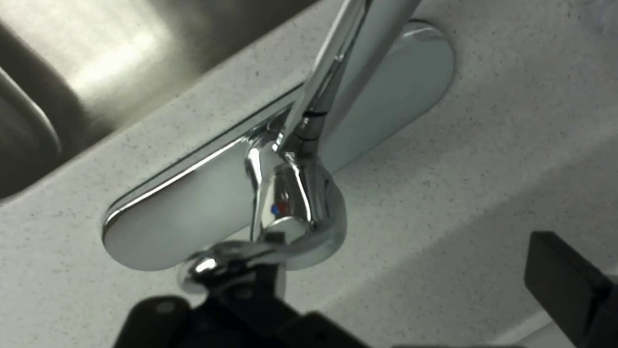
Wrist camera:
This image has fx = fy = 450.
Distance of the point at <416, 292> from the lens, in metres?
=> 0.329
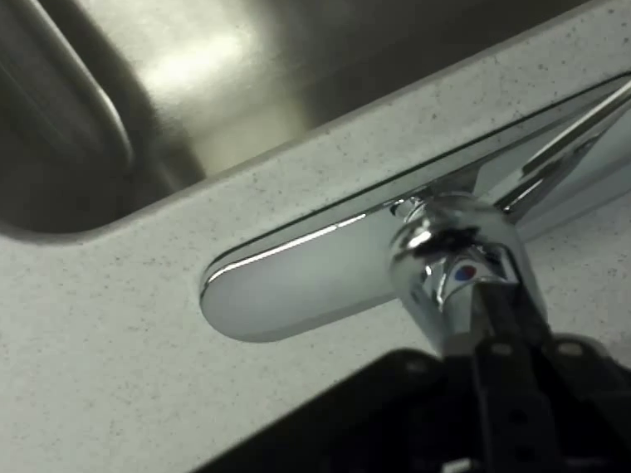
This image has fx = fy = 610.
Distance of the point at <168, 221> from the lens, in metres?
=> 0.292
